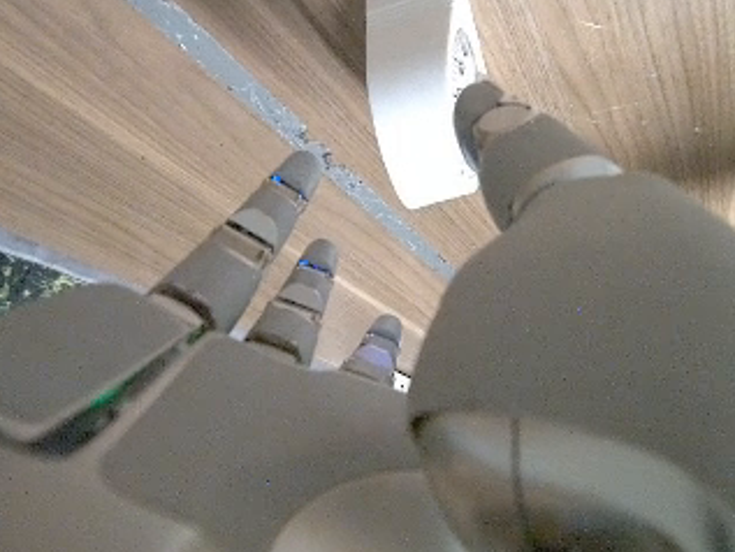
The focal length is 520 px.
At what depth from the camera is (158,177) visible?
36.9cm

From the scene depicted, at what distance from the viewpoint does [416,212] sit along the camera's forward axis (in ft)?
1.340

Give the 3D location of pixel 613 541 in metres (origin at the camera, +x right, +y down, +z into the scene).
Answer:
(0.024, 0.024, 0.050)

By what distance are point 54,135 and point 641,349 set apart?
14.50 inches

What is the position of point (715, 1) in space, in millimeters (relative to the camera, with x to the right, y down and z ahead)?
(172, -125, 244)

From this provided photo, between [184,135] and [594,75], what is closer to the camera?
[594,75]

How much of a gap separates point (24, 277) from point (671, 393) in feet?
1.634

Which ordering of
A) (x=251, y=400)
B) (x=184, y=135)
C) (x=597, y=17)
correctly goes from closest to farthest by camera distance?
(x=251, y=400) < (x=597, y=17) < (x=184, y=135)

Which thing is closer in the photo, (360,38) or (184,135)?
(360,38)

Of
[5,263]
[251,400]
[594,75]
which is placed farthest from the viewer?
[5,263]

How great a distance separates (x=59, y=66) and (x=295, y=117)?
127 mm

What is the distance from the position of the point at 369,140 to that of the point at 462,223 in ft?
0.407

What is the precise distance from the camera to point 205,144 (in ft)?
1.109

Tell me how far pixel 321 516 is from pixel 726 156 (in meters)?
0.397

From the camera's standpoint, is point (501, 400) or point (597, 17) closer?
point (501, 400)

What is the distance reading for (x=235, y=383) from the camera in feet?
0.242

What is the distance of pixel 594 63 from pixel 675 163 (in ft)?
0.405

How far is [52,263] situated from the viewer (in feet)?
1.509

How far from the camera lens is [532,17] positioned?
25.4 centimetres

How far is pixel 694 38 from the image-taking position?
0.865 feet

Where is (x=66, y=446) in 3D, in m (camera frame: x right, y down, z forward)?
(-0.033, 0.017, 0.060)

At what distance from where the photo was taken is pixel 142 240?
44.3 cm

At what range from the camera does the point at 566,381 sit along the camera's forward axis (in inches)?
2.14
